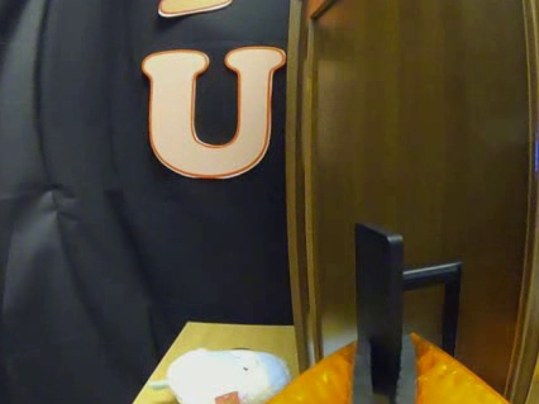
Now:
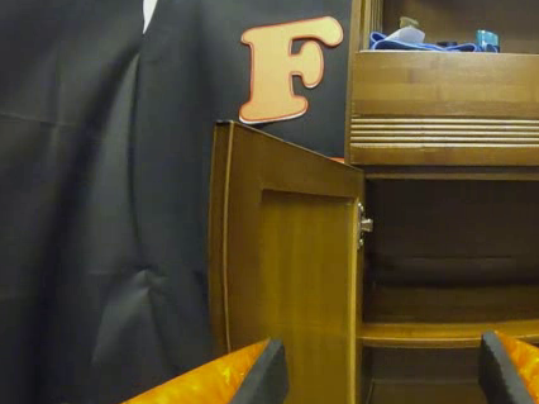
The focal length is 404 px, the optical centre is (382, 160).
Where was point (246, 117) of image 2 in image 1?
[165, 10]
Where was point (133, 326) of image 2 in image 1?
[43, 260]
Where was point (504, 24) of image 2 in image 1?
out of view
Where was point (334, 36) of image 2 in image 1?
out of view
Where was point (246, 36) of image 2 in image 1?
out of view
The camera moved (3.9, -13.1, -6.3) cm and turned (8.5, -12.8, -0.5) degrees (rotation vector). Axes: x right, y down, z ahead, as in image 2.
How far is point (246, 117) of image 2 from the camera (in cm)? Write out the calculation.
Match in image 1: (165, 10)
Lens distortion: too large to triangulate
Depth ≈ 98.5 cm
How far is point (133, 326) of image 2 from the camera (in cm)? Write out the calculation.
Match in image 1: (43, 260)
Lens distortion: too large to triangulate
Depth ≈ 76.7 cm
